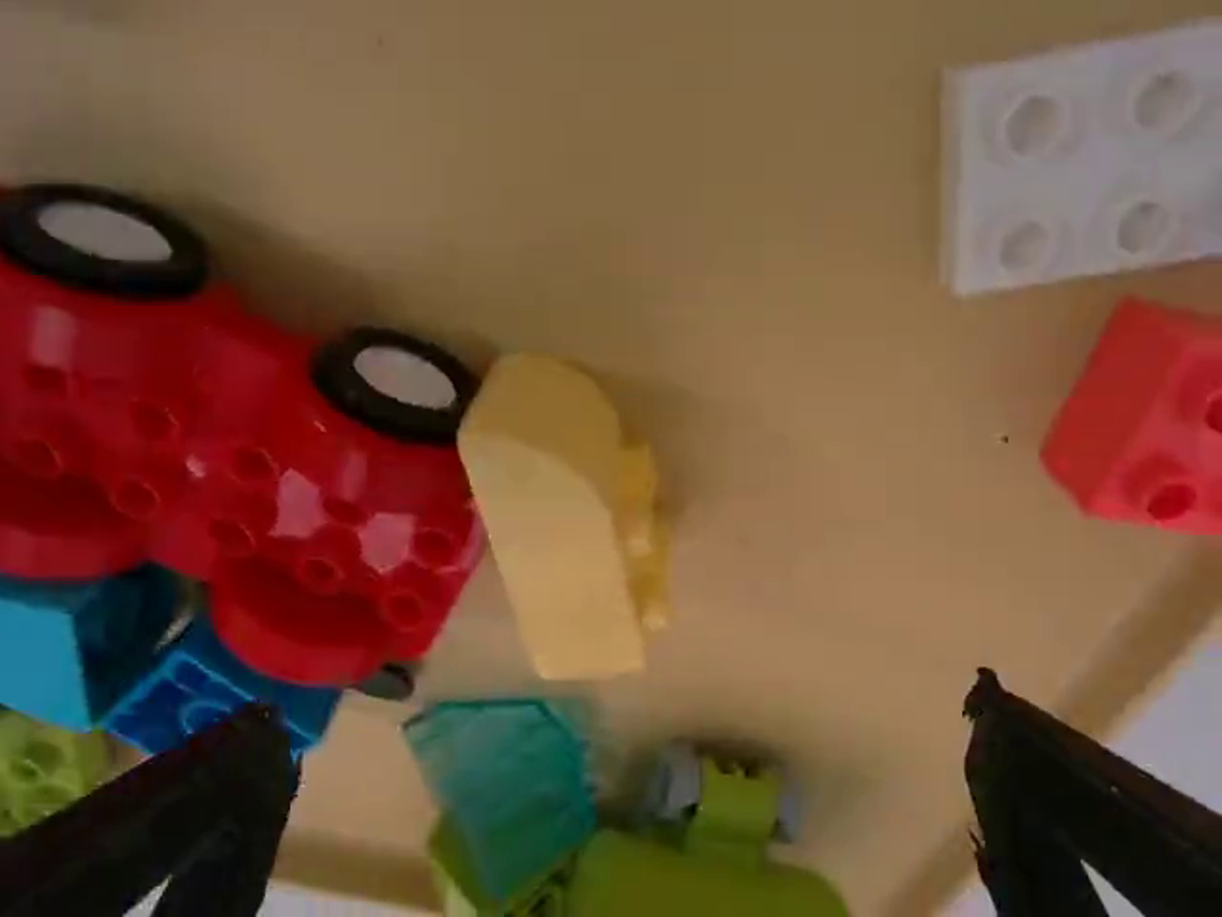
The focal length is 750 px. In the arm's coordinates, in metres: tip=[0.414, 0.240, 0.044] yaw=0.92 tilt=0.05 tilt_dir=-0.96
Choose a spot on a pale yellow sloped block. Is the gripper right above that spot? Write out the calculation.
Pale yellow sloped block: pixel (554, 526)
Where the gripper would land: (633, 592)
Error right in the picture ≈ -0.012 m
Error up in the picture ≈ 0.012 m
Picture right, in the arm's axes = (cos(yaw), sin(yaw)) = (cos(0.92), sin(0.92)) = (0.606, 0.796)
Picture up, in the arm's axes = (-sin(yaw), cos(yaw)) = (-0.796, 0.606)
Move = error right × picture right + error up × picture up = -0.012 × (0.606, 0.796) + 0.012 × (-0.796, 0.606) = (-0.017, -0.002) m
New position = tip + move = (0.414, 0.240) + (-0.017, -0.002) = (0.397, 0.238) m
Length of the move = √((-0.017)² + (-0.002)²) = 0.017 m
Lined up (within 0.02 m)? 0.017 < 0.02, so yes
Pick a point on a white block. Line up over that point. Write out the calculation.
White block: pixel (1087, 153)
Where the gripper would land: (633, 592)
Error right in the picture ≈ 0.067 m
Error up in the picture ≈ 0.064 m
Picture right, in the arm's axes = (cos(yaw), sin(yaw)) = (cos(0.92), sin(0.92)) = (0.606, 0.796)
Picture up, in the arm's axes = (-sin(yaw), cos(yaw)) = (-0.796, 0.606)
Move = error right × picture right + error up × picture up = 0.067 × (0.606, 0.796) + 0.064 × (-0.796, 0.606) = (-0.010, 0.092) m
New position = tip + move = (0.414, 0.240) + (-0.010, 0.092) = (0.404, 0.332) m
Length of the move = √((-0.010)² + 0.092²) = 0.093 m
Lined up before moving (within 0.02 m)? 0.093 ≥ 0.02, so no
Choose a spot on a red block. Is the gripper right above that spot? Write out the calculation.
Red block: pixel (1148, 419)
Where the gripper would land: (633, 592)
Error right in the picture ≈ 0.081 m
Error up in the picture ≈ 0.027 m
Picture right, in the arm's axes = (cos(yaw), sin(yaw)) = (cos(0.92), sin(0.92)) = (0.606, 0.796)
Picture up, in the arm's axes = (-sin(yaw), cos(yaw)) = (-0.796, 0.606)
Move = error right × picture right + error up × picture up = 0.081 × (0.606, 0.796) + 0.027 × (-0.796, 0.606) = (0.028, 0.081) m
New position = tip + move = (0.414, 0.240) + (0.028, 0.081) = (0.442, 0.321) m
Length of the move = √(0.028² + 0.081²) = 0.086 m
Lined up (within 0.02 m)? 0.086 ≥ 0.02, so no
